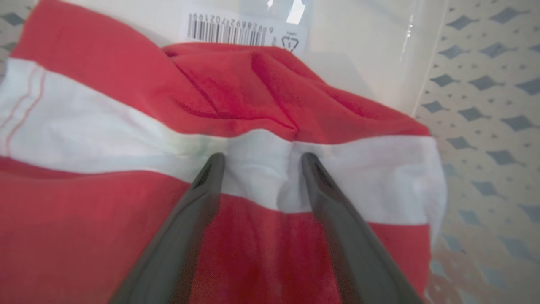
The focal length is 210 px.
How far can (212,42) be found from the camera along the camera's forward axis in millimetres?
114

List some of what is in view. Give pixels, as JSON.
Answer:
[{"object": "red clothing", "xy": [253, 106]}]

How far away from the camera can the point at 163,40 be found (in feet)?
0.369

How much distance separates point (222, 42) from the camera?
11.5 centimetres

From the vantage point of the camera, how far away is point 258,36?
0.377 ft

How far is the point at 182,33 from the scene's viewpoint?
4.42 inches
